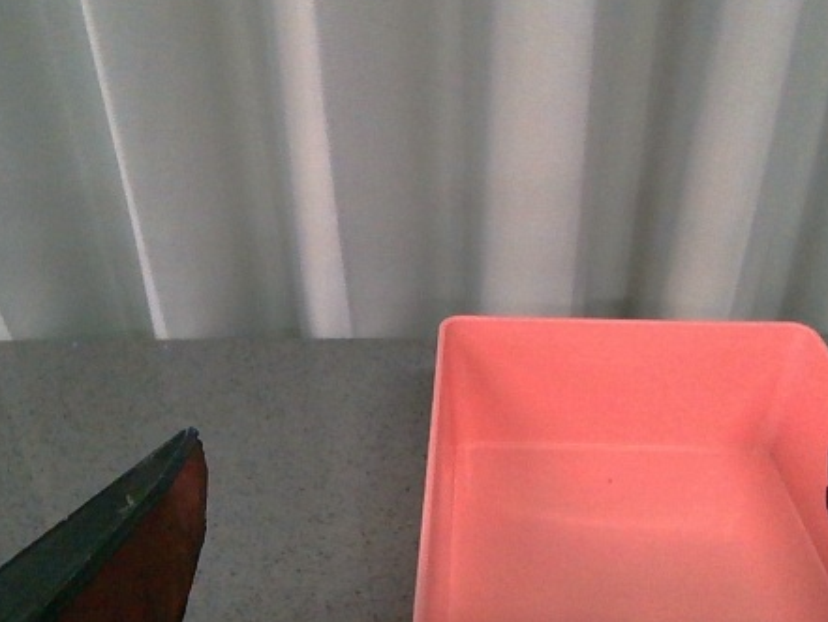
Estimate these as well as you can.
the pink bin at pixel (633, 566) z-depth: 44.6cm.
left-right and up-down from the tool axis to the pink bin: 10.5cm right, then 29.9cm down.
